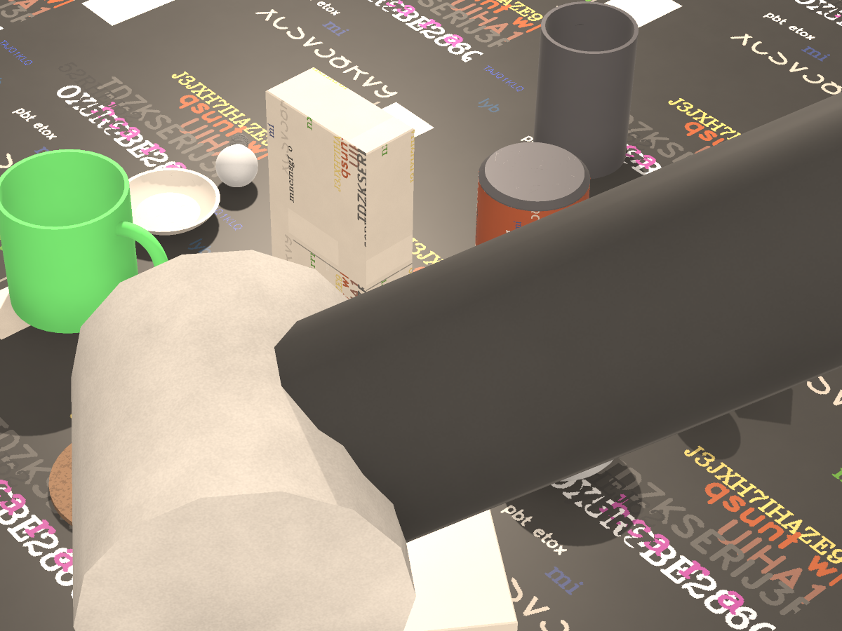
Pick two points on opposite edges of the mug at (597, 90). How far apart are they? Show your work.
Actual span ≈ 7.0 cm
Opposite edges: (537, 84), (631, 94)
Apparent span = √((631 − 537)² + (94 − 84)²) = 95 px
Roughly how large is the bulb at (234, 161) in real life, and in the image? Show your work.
Actual span ≈ 3.1 cm
Opposite edges: (228, 146), (245, 185)
Apparent span = √((245 − 228)² + (185 − 146)²) = 43 px
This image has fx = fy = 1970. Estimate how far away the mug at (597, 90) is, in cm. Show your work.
Distance from the camera = focal length × actual span / apparent span = 1970 × 7.0 / 95 = 145.2 cm
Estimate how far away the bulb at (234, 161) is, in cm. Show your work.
Distance from the camera = focal length × actual span / apparent span = 1970 × 3.1 / 43 = 142.0 cm
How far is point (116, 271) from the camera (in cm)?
132.1
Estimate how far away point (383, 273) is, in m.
1.26
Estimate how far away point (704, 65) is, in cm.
159.7
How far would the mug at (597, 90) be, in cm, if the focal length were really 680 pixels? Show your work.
Distance from the camera = focal length × actual span / apparent span = 680 × 7.0 / 95 = 50.1 cm
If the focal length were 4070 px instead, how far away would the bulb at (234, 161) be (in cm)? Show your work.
Distance from the camera = focal length × actual span / apparent span = 4070 × 3.1 / 43 = 293.4 cm
